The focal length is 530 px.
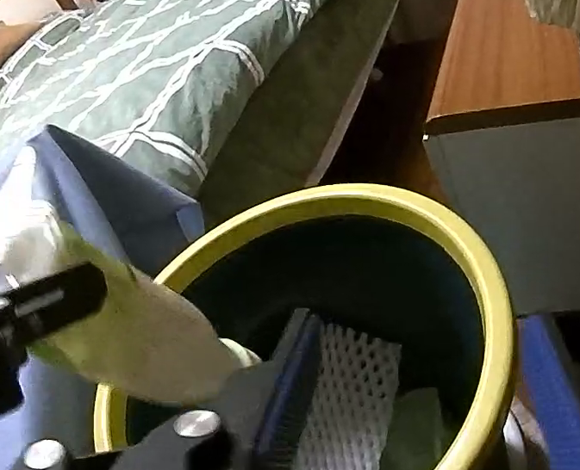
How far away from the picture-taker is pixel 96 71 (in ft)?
4.822

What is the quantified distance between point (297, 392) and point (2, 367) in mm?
79

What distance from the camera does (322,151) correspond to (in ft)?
4.048

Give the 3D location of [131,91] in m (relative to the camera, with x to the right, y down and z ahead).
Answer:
(-0.353, -0.296, 1.081)

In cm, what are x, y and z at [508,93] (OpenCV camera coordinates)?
(23.6, -15.6, 52.8)

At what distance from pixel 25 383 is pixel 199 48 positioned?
2.965 feet

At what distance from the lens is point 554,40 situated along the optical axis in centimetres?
55.8

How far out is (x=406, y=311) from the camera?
1.120ft

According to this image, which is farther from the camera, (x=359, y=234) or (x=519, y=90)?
(x=519, y=90)

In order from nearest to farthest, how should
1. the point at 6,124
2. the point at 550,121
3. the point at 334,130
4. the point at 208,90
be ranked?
the point at 550,121 → the point at 208,90 → the point at 334,130 → the point at 6,124

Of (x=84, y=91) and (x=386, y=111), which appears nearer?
(x=84, y=91)

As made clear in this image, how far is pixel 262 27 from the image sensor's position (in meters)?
1.078

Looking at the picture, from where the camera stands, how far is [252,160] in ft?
3.392

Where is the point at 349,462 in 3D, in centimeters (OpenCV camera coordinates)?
(3.6, 16.6, 35.9)

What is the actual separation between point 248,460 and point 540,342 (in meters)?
0.065

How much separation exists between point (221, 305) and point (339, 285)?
0.081 m

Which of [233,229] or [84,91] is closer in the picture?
[233,229]

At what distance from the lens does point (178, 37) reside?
4.112ft

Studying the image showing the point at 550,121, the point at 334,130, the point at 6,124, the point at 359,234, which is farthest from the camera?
the point at 6,124

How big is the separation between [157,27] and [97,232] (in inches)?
48.86

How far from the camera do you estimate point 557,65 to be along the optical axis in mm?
524

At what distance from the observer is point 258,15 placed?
43.59 inches

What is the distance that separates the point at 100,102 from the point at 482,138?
937 mm
